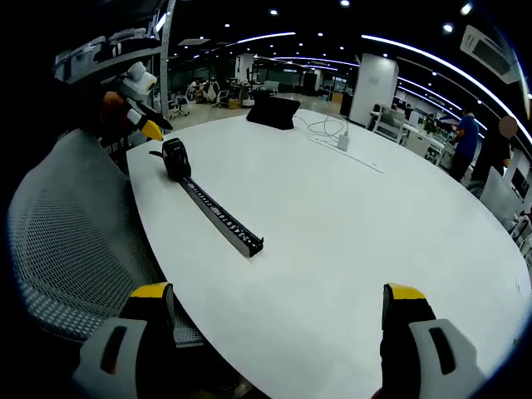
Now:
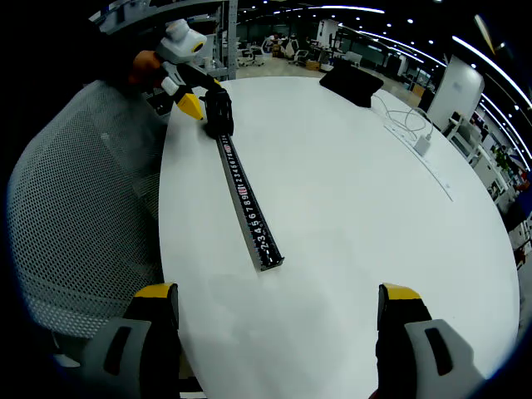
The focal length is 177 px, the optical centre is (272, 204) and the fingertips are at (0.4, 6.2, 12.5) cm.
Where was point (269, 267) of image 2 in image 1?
[255, 252]
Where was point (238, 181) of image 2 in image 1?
[209, 205]
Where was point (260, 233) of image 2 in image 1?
[239, 231]
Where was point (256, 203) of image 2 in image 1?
[228, 214]
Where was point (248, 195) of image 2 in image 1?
[221, 211]
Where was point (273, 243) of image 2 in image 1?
[251, 234]
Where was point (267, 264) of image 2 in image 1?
[253, 250]
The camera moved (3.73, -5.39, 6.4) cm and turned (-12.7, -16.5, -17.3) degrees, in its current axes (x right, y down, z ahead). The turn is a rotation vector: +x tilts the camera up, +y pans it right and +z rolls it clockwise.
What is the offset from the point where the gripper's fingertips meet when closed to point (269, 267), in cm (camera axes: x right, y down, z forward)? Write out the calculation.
Match in image 1: (255, 252)
Lens distortion: small
Corrected for the turn = (255, 252) rotated by (12.7, 16.5, 17.3) degrees = (298, 213)
Parallax in y = 213 − 267 = -54 px
Pixels from centre = 213 − 204 = 9 px
Depth = (focal length × move down − pixels from centre × move ahead) / parallax = (177 × (-5.39) − 9 × 6.4) / (-54) = (-954.03 − 57.6) / (-54) = -1011.63 / (-54) = 18.7 cm
Right of the camera ≈ -0.3 cm
Down from the camera ≈ 6.9 cm
Offset = (right, down, depth) − fingertips = (-0.3, 6.9, 18.7) − (0.4, 6.2, 12.5) = (-0.7, 0.7, 6.2) cm
Between the fingers? no
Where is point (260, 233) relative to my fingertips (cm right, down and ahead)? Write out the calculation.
Match in image 1: (239, 231)
Lens distortion: small
Corrected for the turn = (239, 231) rotated by (12.7, 16.5, 17.3) degrees = (289, 189)
Parallax in y = 189 − 233 = -44 px
Pixels from centre = 189 − 204 = -15 px
Depth = (focal length × move down − pixels from centre × move ahead) / parallax = (177 × (-5.39) − (-15) × 6.4) / (-44) = (-954.03 − (-96)) / (-44) = -858.03 / (-44) = 19.5 cm
Right of the camera = (x − centre x) × depth / focal length = (260 − 272) × 19.5 / 177 = -1.3 cm
Down from the camera = (y − centre y) × depth / focal length = (233 − 204) × 19.5 / 177 = 3.2 cm
Offset = (right, down, depth) − fingertips = (-1.3, 3.2, 19.5) − (0.4, 6.2, 12.5) = (-1.7, -3.0, 7.0) cm
Between the fingers? no
